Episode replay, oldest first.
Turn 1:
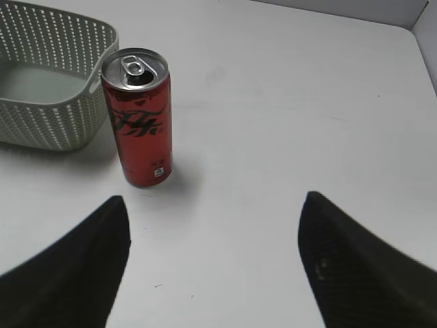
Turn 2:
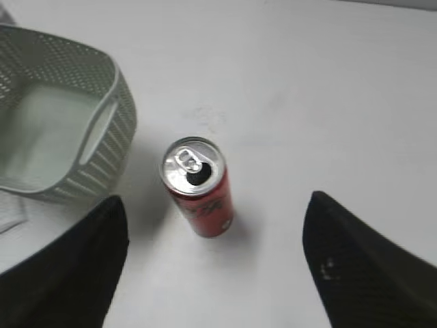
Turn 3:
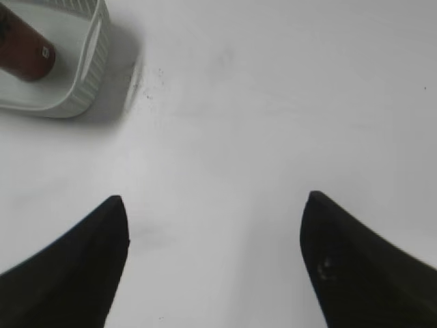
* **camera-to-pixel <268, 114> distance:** 399 millimeters
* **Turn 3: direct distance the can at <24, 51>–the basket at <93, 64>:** 69 millimeters
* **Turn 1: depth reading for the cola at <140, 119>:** 277 millimeters
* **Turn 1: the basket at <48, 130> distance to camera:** 332 millimeters
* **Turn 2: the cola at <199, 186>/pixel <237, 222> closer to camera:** the cola at <199, 186>
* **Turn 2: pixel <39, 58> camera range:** 379 millimeters
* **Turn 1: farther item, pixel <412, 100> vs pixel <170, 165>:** pixel <412, 100>
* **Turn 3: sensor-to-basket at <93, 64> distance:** 336 millimeters
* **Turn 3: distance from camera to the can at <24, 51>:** 337 millimeters
